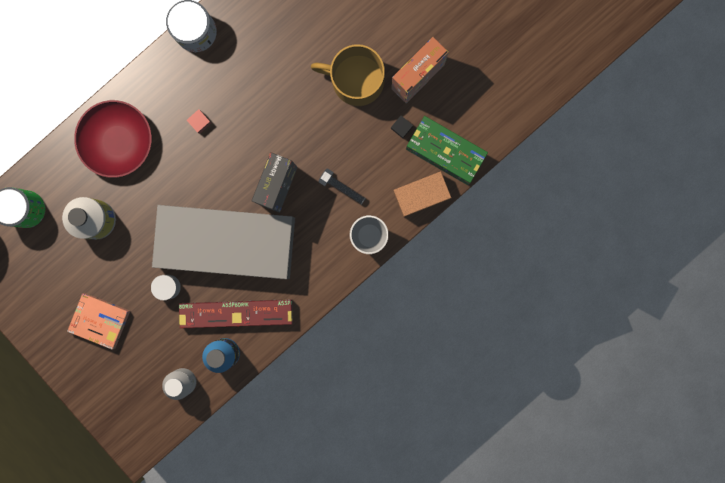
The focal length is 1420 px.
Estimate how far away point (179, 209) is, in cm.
242.4
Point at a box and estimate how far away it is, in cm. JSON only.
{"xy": [223, 241], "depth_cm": 242.2}
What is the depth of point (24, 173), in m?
2.51
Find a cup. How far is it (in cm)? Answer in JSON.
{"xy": [368, 235], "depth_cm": 249.6}
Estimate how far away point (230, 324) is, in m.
2.47
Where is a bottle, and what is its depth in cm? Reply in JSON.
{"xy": [179, 383], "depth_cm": 238.9}
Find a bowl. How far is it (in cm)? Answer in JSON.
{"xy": [112, 138], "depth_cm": 250.4}
